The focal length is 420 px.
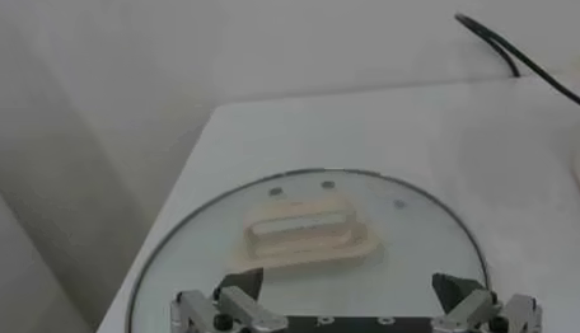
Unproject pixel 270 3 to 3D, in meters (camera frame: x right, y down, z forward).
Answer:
(-0.025, -0.219, 0.573)

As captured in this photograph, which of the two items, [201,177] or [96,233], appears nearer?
[201,177]

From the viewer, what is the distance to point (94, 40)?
2.042 ft

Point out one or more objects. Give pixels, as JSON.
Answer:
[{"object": "glass lid", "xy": [299, 248]}]

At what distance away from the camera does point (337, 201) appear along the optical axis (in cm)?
31.7

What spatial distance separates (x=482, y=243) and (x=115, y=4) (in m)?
0.550

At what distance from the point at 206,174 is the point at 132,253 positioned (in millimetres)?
462

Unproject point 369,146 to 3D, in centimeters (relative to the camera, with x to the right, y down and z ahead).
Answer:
(9.4, -2.3, 48.8)

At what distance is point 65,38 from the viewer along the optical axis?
625 millimetres

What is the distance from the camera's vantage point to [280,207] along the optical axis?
319mm

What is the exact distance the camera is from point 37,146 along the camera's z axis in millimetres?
732

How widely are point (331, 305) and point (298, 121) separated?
1.007ft

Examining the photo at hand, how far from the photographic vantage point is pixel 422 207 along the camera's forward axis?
1.250 feet

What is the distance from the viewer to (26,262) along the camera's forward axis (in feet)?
2.107

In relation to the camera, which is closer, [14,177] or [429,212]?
[429,212]

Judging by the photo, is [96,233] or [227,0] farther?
[96,233]

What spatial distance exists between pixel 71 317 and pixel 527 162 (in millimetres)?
738

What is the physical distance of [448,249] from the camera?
33.3cm
